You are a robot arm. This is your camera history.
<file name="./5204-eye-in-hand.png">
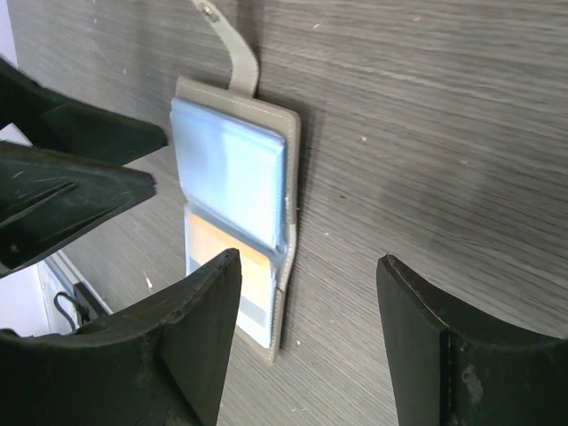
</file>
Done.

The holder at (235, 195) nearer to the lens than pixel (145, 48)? Yes.
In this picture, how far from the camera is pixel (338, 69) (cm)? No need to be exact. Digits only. 16
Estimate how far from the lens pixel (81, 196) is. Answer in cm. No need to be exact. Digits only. 20
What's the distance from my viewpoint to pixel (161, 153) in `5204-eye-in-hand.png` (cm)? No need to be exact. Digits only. 29
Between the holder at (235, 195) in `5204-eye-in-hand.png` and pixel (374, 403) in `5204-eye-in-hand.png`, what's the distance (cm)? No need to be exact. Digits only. 13
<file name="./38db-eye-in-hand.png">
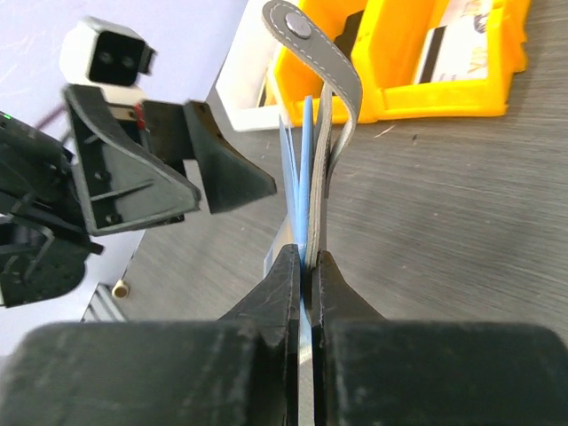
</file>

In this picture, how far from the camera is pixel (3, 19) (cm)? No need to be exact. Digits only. 58
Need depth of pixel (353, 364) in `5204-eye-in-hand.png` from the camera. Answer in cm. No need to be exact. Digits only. 20
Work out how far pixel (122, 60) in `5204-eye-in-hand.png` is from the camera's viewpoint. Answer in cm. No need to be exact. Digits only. 30
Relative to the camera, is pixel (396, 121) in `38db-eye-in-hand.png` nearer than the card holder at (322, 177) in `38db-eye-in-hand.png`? No.
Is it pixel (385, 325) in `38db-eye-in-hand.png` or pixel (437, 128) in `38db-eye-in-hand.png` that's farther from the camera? pixel (437, 128) in `38db-eye-in-hand.png`
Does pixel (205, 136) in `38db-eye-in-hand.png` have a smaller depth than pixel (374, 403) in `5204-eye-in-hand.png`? No.
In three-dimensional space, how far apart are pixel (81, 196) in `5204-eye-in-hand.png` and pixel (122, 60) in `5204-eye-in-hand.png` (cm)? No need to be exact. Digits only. 15
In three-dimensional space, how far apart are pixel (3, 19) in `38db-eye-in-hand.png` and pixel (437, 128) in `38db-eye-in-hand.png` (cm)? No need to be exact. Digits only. 62
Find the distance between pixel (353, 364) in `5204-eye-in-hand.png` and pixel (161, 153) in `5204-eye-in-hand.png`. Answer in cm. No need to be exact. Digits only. 20
